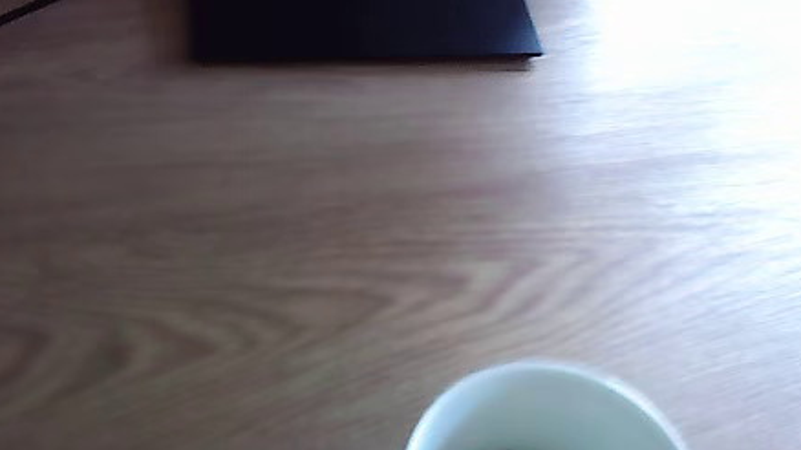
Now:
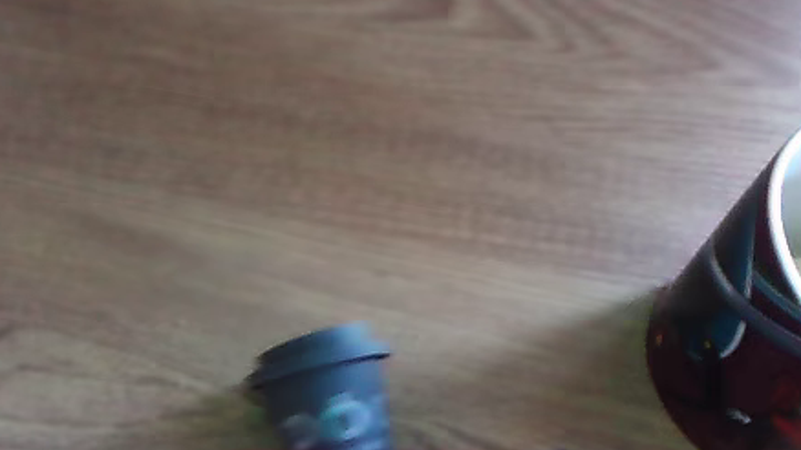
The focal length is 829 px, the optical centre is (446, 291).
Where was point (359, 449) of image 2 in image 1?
out of view
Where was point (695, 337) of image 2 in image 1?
out of view
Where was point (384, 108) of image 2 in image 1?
out of view
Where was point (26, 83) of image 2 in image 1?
out of view
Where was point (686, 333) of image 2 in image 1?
out of view
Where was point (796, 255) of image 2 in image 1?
out of view
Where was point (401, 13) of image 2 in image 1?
[78, 383]
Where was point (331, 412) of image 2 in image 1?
out of view
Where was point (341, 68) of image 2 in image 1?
out of view
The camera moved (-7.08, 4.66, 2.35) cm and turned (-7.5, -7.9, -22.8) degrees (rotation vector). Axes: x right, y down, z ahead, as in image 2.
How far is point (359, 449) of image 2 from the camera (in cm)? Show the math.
In image 1: out of view, so can't triangulate
Depth: about 19.8 cm
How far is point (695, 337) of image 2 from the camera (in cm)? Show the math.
In image 1: out of view, so can't triangulate
Depth: about 22.0 cm
